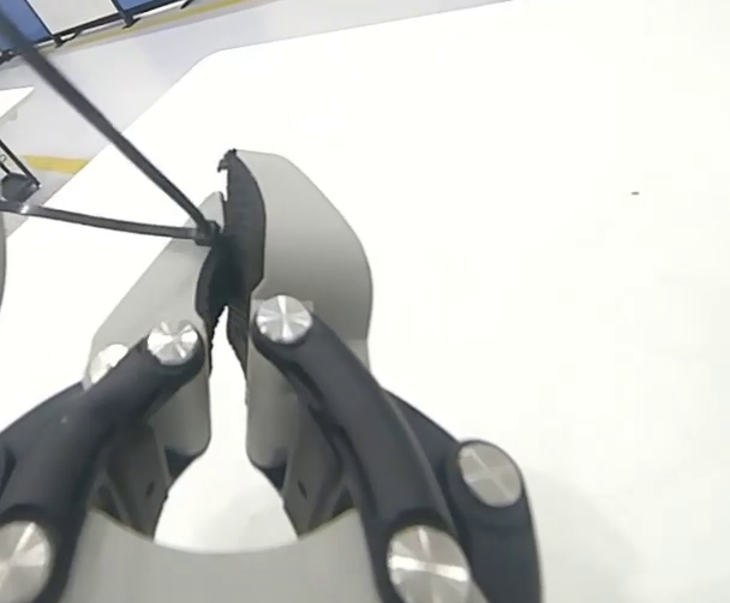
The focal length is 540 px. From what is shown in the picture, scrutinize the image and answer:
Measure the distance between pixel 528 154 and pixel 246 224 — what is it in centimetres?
27.1

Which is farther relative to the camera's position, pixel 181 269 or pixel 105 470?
pixel 181 269

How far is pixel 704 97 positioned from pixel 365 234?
197mm

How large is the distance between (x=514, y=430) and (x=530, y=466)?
0.048 feet

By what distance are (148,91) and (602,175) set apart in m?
2.390

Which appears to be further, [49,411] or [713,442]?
[713,442]

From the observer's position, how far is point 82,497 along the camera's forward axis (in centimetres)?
6.5

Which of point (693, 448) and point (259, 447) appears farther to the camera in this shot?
point (693, 448)

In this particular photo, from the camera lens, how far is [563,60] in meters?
0.368

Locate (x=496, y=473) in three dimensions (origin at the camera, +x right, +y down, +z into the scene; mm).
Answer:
(15, 20, 78)

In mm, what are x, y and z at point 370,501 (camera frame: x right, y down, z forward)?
(0, 22, 70)

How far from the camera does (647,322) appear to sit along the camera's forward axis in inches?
10.13

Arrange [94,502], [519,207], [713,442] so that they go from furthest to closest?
[519,207] > [713,442] > [94,502]

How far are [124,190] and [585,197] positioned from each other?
1.315 ft

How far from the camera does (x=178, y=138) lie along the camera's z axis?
50.8 cm

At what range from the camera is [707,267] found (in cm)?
26.1

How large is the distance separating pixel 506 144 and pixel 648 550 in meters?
0.218

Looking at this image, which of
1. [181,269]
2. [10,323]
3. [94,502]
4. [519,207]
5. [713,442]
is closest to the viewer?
[94,502]

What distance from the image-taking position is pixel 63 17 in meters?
3.193

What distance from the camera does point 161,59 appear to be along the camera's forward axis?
2.384m

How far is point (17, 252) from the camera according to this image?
493mm

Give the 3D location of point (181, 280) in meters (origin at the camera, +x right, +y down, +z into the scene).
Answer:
(-0.033, -0.004, 0.094)

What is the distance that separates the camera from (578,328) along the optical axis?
10.44 inches
